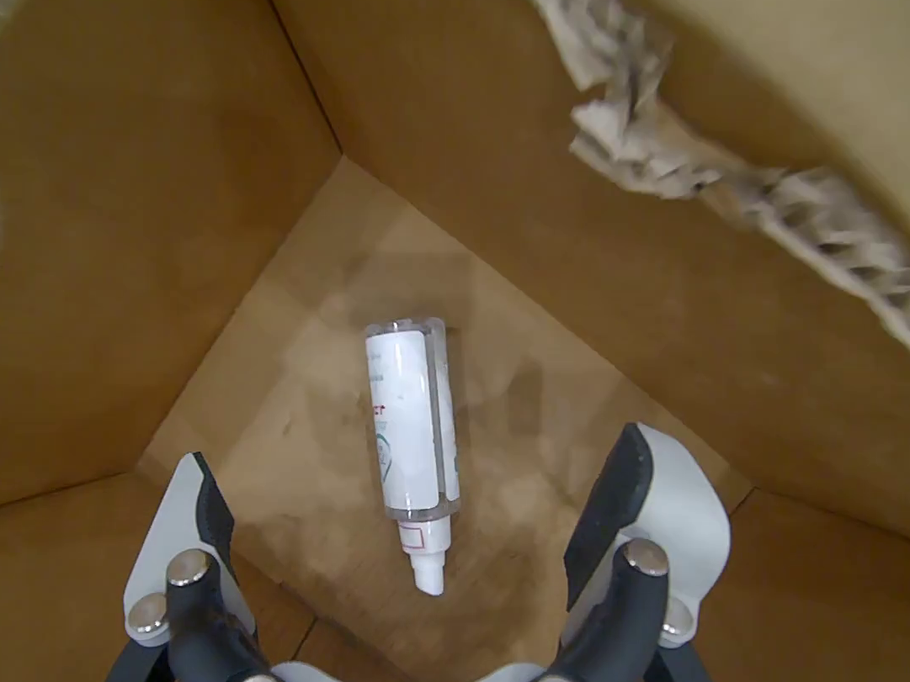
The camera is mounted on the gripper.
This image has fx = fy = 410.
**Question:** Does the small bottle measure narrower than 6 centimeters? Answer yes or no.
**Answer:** yes

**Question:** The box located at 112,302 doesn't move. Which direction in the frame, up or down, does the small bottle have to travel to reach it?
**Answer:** up

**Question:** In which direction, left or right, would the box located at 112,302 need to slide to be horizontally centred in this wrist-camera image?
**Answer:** right

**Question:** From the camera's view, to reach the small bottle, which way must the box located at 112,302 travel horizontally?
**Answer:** right

